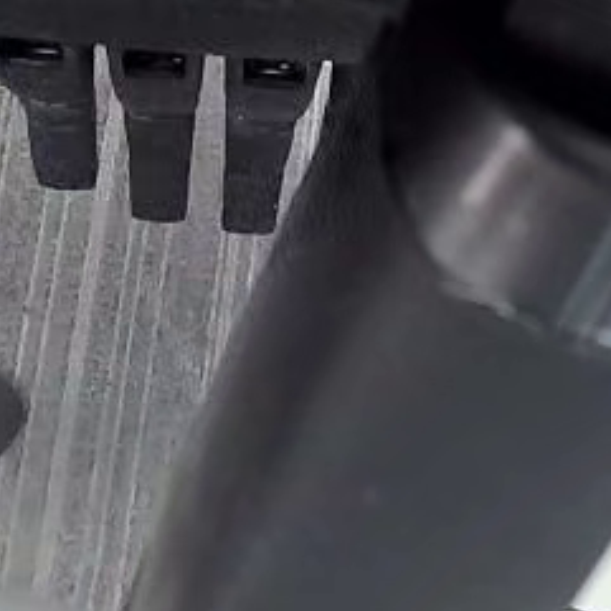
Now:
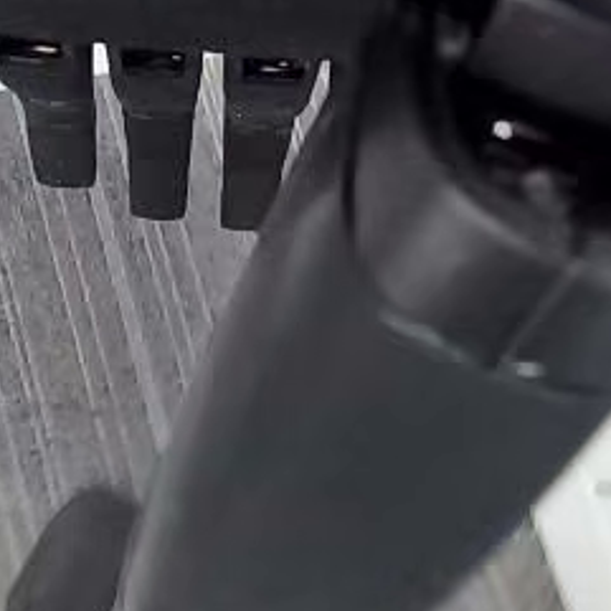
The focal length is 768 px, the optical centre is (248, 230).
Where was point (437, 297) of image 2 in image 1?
on the gripper
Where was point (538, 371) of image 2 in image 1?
on the gripper
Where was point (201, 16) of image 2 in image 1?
on the gripper
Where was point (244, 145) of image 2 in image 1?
on the gripper
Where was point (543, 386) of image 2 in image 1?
on the gripper
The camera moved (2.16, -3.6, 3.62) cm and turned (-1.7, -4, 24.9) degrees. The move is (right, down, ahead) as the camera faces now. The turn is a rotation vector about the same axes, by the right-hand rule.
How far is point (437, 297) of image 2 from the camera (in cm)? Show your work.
In image 1: it moves with the camera, so can't triangulate
Estimated depth ≈ 6.0 cm
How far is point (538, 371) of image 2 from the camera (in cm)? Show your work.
In image 1: it moves with the camera, so can't triangulate
Estimated depth ≈ 6.2 cm
